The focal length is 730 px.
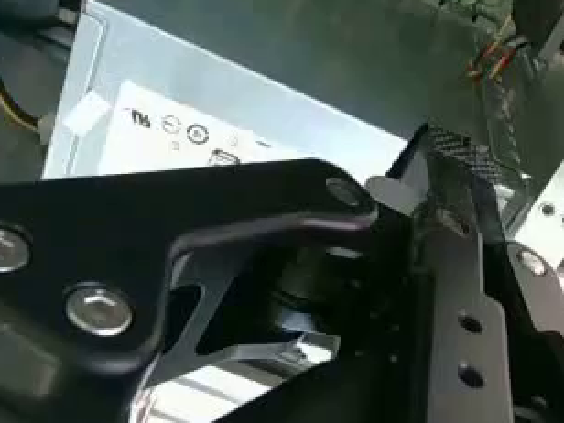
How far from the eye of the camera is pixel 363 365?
0.094 metres

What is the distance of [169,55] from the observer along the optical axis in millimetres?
214

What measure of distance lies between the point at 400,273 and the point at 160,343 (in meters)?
0.046

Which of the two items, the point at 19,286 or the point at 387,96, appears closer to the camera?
the point at 19,286

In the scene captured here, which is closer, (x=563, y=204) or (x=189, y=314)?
(x=189, y=314)

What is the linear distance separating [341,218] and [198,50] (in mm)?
115

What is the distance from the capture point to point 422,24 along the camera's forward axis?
307 mm

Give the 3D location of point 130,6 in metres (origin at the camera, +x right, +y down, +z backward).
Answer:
(-0.042, -0.058, -0.215)

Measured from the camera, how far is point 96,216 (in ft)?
0.301

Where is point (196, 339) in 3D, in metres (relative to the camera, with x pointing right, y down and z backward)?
(-0.011, 0.018, -0.103)

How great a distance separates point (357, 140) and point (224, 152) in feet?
0.135

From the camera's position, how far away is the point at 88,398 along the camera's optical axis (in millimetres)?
74

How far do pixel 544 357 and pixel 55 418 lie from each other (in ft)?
0.214

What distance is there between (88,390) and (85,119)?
16.7cm

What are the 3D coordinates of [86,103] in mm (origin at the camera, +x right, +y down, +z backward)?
(-57, -32, -226)

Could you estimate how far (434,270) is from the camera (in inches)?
4.14

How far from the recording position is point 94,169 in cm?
23.8

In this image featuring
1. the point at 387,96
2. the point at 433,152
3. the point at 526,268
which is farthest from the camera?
the point at 387,96

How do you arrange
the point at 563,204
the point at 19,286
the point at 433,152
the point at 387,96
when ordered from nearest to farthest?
1. the point at 19,286
2. the point at 433,152
3. the point at 563,204
4. the point at 387,96

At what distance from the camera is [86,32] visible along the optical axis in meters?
0.214

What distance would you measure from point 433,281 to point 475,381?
0.75 inches

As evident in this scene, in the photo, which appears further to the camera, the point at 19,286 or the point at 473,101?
the point at 473,101

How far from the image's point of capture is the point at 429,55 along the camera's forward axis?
0.917 ft
